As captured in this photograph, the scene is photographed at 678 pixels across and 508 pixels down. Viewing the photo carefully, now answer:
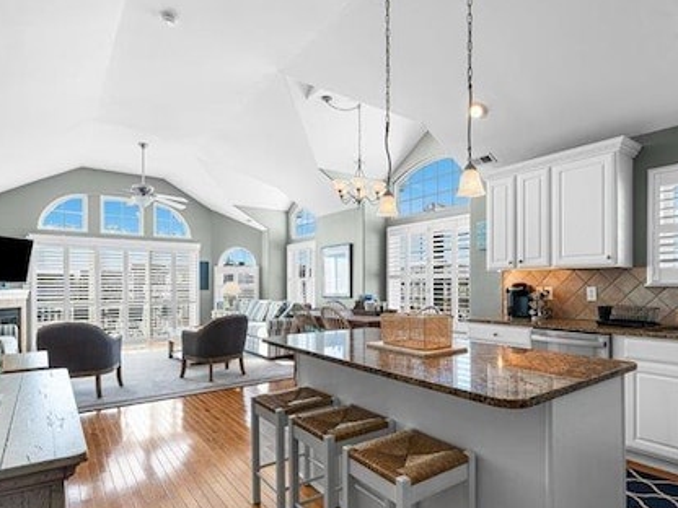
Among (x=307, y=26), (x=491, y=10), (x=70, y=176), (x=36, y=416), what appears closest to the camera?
(x=36, y=416)

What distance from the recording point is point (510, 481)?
1.60 meters

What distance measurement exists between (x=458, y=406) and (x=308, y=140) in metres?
4.86

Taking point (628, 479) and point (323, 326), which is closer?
point (628, 479)

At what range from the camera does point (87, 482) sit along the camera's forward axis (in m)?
3.08

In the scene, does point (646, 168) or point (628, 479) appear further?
point (646, 168)

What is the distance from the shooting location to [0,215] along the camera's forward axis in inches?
345

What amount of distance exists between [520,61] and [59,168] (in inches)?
325

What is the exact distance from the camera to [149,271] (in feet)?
33.2

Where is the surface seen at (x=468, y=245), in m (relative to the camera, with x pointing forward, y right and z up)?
(5.71, 1.68, 0.11)

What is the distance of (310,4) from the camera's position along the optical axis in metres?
3.29

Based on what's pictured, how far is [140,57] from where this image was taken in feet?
13.9

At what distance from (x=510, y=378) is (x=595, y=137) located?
2.94 m

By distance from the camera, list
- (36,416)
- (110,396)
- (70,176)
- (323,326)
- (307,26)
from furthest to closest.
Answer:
(70,176) > (323,326) > (110,396) > (307,26) > (36,416)

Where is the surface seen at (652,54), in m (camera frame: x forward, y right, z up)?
(2.86, 2.07, 1.31)

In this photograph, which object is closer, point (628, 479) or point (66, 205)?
point (628, 479)

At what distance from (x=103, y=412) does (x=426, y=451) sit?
3.97 metres

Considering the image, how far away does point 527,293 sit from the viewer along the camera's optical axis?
4.13 metres

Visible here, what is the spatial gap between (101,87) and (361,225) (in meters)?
3.81

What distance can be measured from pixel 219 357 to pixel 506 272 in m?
3.58

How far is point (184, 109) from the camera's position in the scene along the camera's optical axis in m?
5.60

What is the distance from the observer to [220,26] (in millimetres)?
3659

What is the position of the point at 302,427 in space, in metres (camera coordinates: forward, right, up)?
(2.13, -0.16, -0.81)
